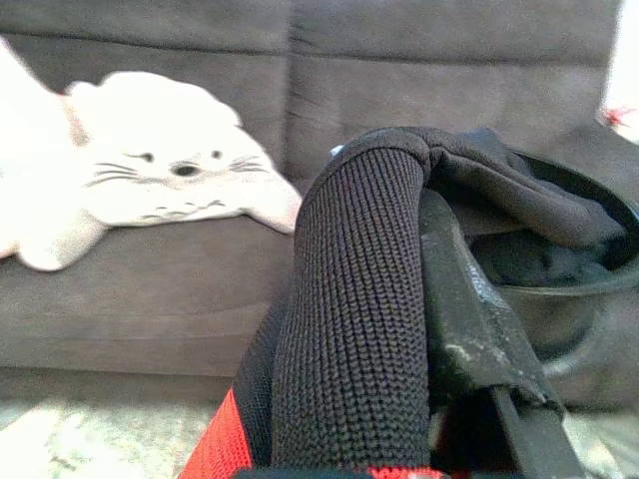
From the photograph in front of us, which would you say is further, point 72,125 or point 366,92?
point 366,92

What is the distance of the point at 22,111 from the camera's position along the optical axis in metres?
0.731

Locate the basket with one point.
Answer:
[589,289]

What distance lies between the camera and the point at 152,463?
0.846 m

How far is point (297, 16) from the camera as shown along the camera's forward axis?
1.026m

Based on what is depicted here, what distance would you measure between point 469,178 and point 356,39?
1044 millimetres

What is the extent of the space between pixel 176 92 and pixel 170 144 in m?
0.184

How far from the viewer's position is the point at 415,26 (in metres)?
1.008

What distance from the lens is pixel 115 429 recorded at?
0.903m

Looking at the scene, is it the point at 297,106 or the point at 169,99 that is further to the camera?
the point at 297,106

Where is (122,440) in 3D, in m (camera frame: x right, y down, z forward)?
(-0.440, 0.460, 0.884)

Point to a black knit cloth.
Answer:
[354, 300]

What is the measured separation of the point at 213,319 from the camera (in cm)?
70.3

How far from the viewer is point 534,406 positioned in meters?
0.068

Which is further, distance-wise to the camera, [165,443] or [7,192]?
[165,443]

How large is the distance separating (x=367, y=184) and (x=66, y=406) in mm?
1149

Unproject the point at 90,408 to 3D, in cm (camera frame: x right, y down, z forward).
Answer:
(-54.5, 41.5, 94.3)

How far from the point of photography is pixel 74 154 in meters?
0.790

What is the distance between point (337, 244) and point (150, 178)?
0.738 metres
